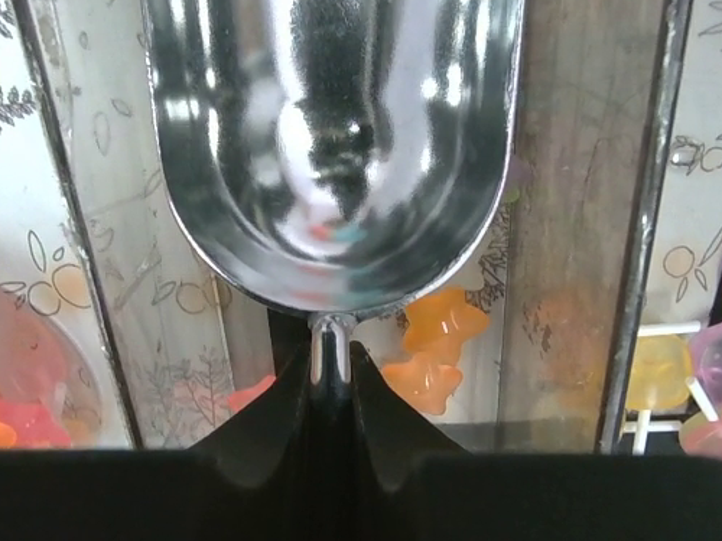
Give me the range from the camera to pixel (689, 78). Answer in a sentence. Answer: By my estimate, pixel (689, 78) is 13.0 centimeters from the camera.
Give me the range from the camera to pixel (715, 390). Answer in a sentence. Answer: By my estimate, pixel (715, 390) is 15.5 centimeters from the camera.
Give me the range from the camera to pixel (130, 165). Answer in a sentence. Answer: By my estimate, pixel (130, 165) is 13.3 centimeters from the camera.
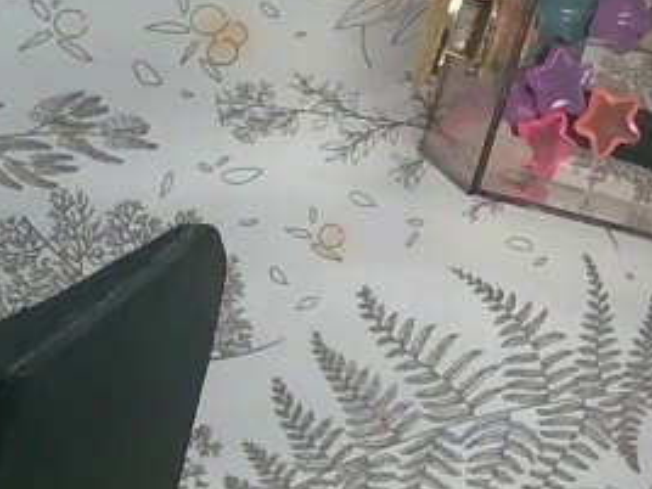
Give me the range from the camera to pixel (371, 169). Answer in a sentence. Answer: By my estimate, pixel (371, 169) is 28.5 centimeters from the camera.
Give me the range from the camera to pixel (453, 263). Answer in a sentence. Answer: By my estimate, pixel (453, 263) is 29.5 centimeters from the camera.
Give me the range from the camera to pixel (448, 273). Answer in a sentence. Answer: By my estimate, pixel (448, 273) is 29.5 centimeters from the camera.
